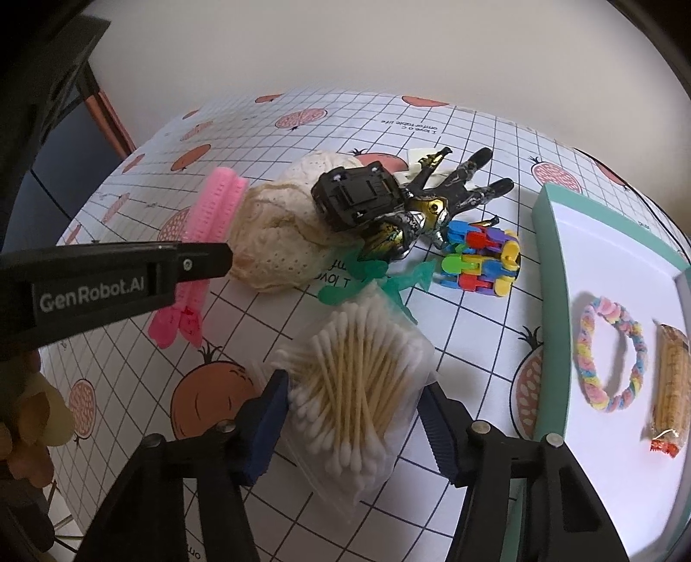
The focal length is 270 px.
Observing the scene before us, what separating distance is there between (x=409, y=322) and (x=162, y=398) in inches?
6.40

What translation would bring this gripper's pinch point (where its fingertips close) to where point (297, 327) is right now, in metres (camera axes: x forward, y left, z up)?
(0.020, 0.031, 0.024)

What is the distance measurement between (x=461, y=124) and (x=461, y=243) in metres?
0.232

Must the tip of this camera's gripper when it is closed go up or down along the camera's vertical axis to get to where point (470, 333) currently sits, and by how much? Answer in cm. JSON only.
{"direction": "up", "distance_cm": 2.1}

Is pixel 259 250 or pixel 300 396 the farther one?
pixel 259 250

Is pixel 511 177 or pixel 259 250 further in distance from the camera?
pixel 511 177

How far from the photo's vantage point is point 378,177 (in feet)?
0.467

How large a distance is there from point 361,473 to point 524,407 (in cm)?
9.0

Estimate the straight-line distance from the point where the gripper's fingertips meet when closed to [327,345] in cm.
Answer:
2.7

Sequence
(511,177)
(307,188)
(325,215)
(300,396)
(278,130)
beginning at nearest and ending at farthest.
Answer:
1. (300,396)
2. (325,215)
3. (307,188)
4. (511,177)
5. (278,130)

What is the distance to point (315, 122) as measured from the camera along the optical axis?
27.6cm

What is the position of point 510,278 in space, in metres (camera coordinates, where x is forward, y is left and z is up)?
(0.116, -0.081, 0.013)

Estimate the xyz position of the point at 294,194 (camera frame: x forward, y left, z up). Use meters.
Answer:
(0.151, 0.034, 0.068)

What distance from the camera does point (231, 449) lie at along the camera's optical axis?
67 millimetres

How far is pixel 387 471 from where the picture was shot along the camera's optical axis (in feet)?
0.314

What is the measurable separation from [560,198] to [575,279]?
0.065 metres

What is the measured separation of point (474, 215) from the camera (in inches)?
6.80

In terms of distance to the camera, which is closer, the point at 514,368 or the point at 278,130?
the point at 514,368

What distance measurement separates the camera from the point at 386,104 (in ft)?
0.932

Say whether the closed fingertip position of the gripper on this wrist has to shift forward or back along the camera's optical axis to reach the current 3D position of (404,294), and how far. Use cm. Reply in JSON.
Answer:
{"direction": "forward", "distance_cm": 2.1}

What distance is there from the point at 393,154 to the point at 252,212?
141 millimetres

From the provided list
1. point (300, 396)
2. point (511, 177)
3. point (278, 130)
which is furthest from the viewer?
point (278, 130)

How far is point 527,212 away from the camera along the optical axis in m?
0.170

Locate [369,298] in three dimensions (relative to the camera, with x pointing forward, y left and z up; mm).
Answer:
(122, -9, 3)

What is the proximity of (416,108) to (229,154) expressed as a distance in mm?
247

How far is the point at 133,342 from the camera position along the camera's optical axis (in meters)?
0.161

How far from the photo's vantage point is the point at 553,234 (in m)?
0.126
